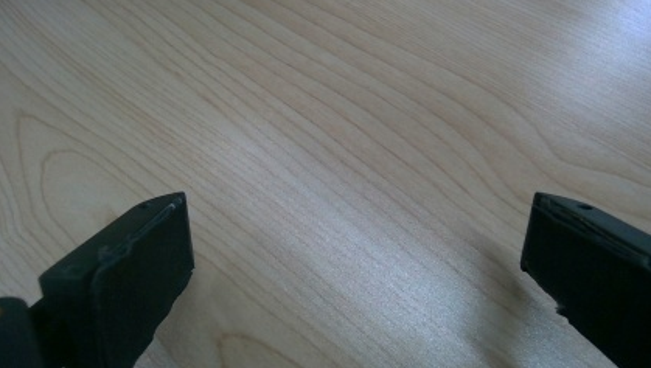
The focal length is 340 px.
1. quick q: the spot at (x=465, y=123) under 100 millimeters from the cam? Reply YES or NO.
NO
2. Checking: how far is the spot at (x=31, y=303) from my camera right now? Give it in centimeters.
9.9 centimeters
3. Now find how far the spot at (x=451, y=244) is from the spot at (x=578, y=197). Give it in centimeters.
4.9 centimeters
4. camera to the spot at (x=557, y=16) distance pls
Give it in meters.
0.160 meters
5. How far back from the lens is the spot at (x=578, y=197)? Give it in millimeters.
114 millimeters
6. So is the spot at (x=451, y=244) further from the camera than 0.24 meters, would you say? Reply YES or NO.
NO
